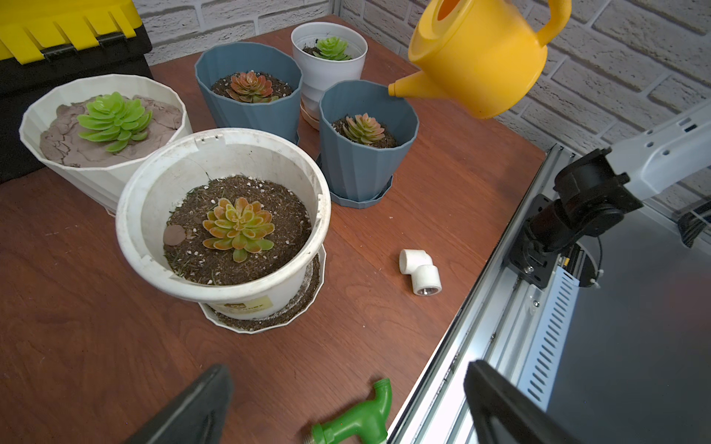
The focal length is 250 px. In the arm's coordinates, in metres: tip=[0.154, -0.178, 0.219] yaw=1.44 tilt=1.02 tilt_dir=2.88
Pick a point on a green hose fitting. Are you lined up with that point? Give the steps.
Green hose fitting: pixel (362, 418)
Going straight down, the gripper lands at: (311, 383)
Error right in the picture ≈ 0.051 m
Error up in the picture ≈ -0.030 m
Picture right, in the arm's axes = (cos(yaw), sin(yaw)) = (cos(1.44), sin(1.44)) = (0.130, 0.991)
Picture up, in the arm's axes = (-sin(yaw), cos(yaw)) = (-0.991, 0.130)
Move = error right × picture right + error up × picture up = 0.051 × (0.130, 0.991) + (-0.030) × (-0.991, 0.130) = (0.036, 0.047) m
Target = tip + move = (0.154, -0.178) + (0.036, 0.047) = (0.190, -0.131) m
Length of the move = √(0.036² + 0.047²) = 0.059 m
Lined up (within 0.02 m)? 0.059 ≥ 0.02, so no
